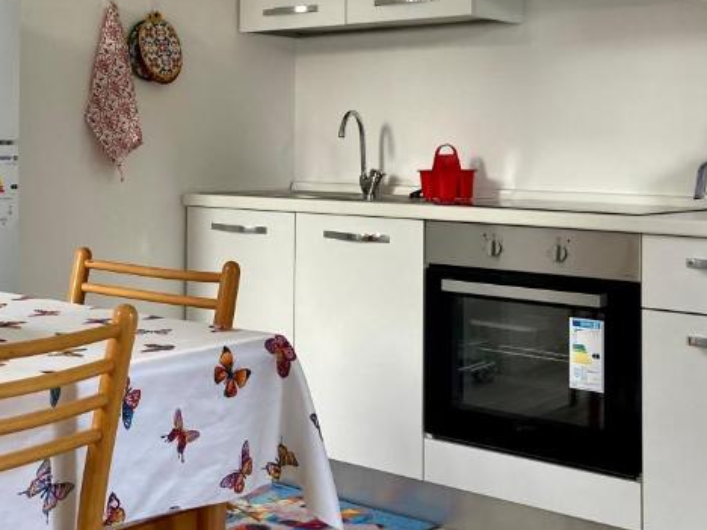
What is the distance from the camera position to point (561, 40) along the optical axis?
12.8 feet

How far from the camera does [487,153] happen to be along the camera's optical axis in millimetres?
4072

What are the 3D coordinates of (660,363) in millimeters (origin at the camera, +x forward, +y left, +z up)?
(3125, -770, -241)

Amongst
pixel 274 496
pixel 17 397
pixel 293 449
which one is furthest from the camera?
pixel 274 496

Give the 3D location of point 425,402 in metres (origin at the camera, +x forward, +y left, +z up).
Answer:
(3.55, -0.20, -0.40)

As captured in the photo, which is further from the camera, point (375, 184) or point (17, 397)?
point (375, 184)

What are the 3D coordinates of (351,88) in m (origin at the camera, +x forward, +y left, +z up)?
(4.40, 0.01, 0.66)

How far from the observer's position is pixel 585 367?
3253mm

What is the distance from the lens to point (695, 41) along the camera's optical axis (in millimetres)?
3637

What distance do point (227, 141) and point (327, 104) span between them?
464mm

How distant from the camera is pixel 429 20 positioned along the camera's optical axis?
3.89m

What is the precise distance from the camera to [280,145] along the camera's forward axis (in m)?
4.49

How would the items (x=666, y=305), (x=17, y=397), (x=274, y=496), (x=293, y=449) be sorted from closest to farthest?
(x=17, y=397) < (x=293, y=449) < (x=666, y=305) < (x=274, y=496)

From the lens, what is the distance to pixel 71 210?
11.8ft

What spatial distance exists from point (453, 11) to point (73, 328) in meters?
2.15

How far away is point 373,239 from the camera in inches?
142

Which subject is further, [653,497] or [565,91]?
[565,91]

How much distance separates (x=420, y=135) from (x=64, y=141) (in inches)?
51.7

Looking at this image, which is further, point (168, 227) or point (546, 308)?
point (168, 227)

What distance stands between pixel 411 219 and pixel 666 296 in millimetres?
776

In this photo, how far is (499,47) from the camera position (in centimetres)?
402

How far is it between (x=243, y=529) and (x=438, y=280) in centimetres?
91

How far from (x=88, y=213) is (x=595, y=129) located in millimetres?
1643
